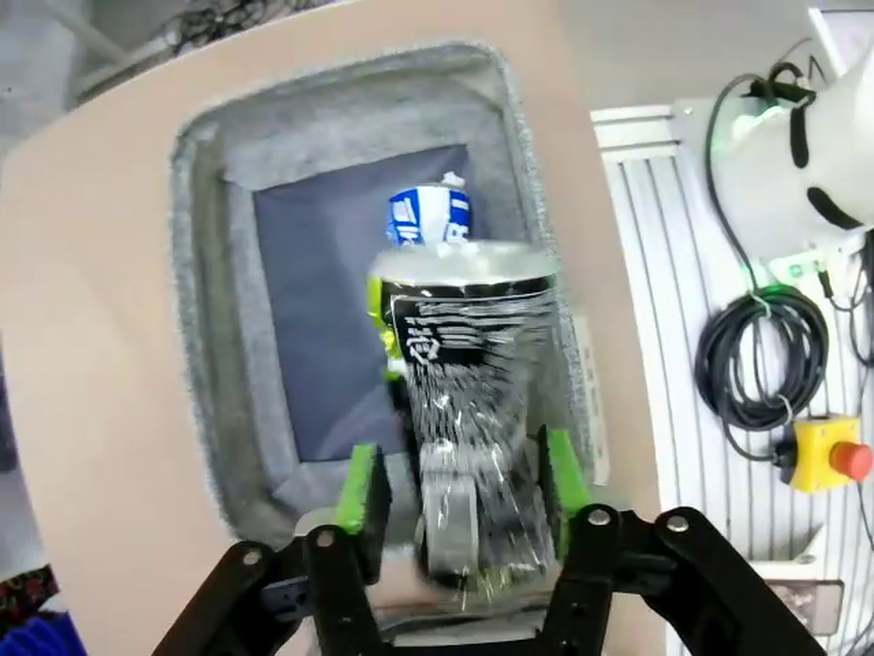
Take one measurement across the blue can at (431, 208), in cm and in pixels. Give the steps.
Physical span ≈ 4.8 cm
Edge pixels: (391, 211), (470, 207)
Span in pixels = √((470 − 391)² + (211 − 207)²) = 79 px
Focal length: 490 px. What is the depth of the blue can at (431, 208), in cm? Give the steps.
Distance = focal length × physical span ÷ span in pixels = 490 × 4.8 ÷ 79 = 29.8 cm
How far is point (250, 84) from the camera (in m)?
0.350
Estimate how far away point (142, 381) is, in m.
0.357
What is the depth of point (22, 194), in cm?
37.3
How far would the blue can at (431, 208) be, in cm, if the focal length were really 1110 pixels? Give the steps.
Distance = focal length × physical span ÷ span in pixels = 1110 × 4.8 ÷ 79 = 67.4 cm
